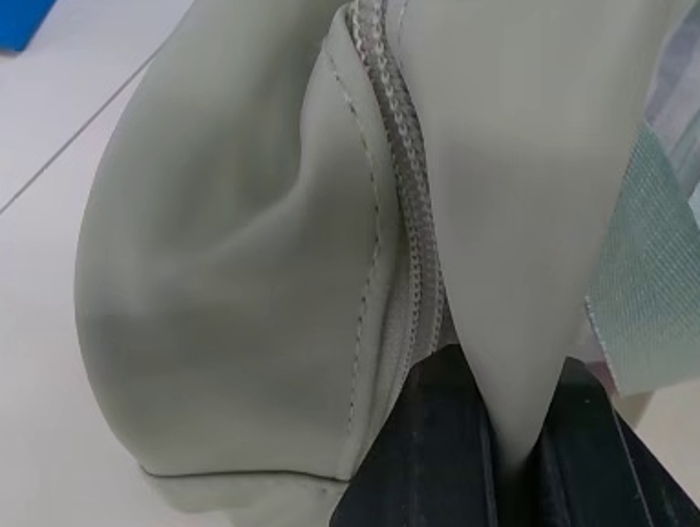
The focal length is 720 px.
Based on this photo, what's the distance between the zipper at 423,269 and the spot at 233,290? Round it. Reply in plain English.
Roughly 0.03 m in a straight line.
how far apart the spot at 172,196 and the spot at 434,388
Round it. Reply in plain English.
I'd say 0.05 m.
Which one is closer to the lens, the spot at 434,388 or the zipper at 423,269, in this image? Reply in plain English.
The spot at 434,388 is closer to the camera.
Check whether the distance from the camera to the spot at 233,290 exceeds 0.083 m. (Y/N)
Y
